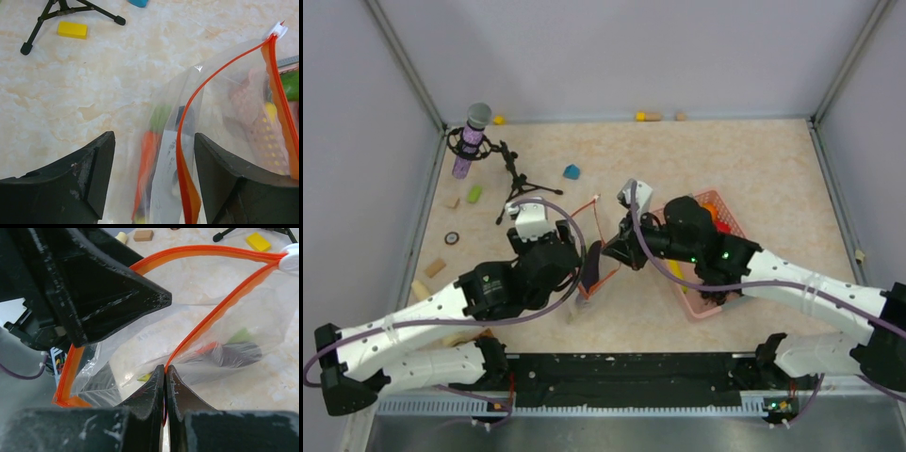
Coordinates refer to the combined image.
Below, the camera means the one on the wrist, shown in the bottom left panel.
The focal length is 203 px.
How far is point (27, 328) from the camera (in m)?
0.333
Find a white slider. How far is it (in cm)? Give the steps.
Location: (293, 257)
Edges: (294, 243), (294, 271)
Span in pixels = 271 - 243 = 28 px
Real span: about 1.6 cm
Depth = focal length * real span / span in pixels = 203 * 1.6 / 28 = 11.6 cm
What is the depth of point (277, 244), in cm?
41.1
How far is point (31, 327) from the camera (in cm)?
33.5
